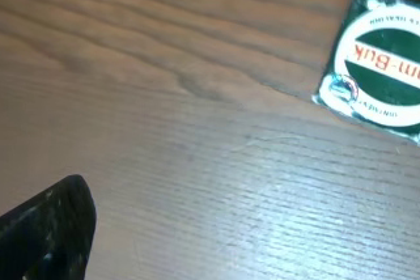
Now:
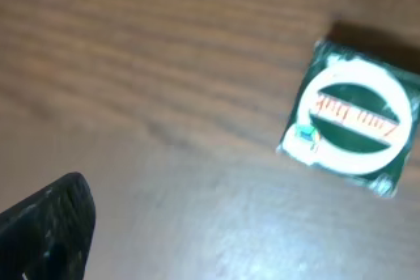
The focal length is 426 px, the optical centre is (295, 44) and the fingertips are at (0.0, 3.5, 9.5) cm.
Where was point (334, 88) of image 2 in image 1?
[373, 35]
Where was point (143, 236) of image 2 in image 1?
[176, 187]
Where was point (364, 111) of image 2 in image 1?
[407, 60]
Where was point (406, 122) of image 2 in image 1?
out of view
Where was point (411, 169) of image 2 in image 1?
out of view
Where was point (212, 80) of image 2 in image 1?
[243, 29]
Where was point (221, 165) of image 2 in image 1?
[254, 117]
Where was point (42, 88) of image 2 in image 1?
[71, 40]
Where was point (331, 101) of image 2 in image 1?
[370, 49]
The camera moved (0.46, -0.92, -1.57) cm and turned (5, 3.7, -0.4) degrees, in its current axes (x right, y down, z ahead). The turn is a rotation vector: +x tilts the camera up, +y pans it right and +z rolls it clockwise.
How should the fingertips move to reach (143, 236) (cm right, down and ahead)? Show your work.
In image 1: (176, 187)
Lens distortion: small
With the camera's turn undone = (176, 187) rotated by (-5, -3.7, 0.4) degrees = (140, 232)
Disparity in y = 232 - 236 = -4 px, too small to triangulate
Depth by eye ~ 25.5 cm
Right of the camera = (x - centre x) * depth / focal length = (143 - 295) * 25.5 / 426 = -9.1 cm
Down from the camera = (y - centre y) * depth / focal length = (236 - 44) * 25.5 / 426 = 11.5 cm
Offset = (right, down, depth) - fingertips = (-9.1, 11.5, 25.5) - (0.0, 3.5, 9.5) = (-9.1, 8.0, 16.0) cm
Would the fingertips close on that exact spot? no
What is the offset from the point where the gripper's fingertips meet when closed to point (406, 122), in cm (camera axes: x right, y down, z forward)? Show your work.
In image 1: out of view, so can't triangulate
Depth by eye ~ 20.8 cm
Right of the camera = (x - centre x) * depth / focal length = (406 - 295) * 20.8 / 426 = 5.4 cm
Down from the camera = (y - centre y) * depth / focal length = (122 - 44) * 20.8 / 426 = 3.8 cm
Offset = (right, down, depth) - fingertips = (5.4, 3.8, 20.8) - (0.0, 3.5, 9.5) = (5.4, 0.3, 11.3) cm
Would the fingertips close on that exact spot? no
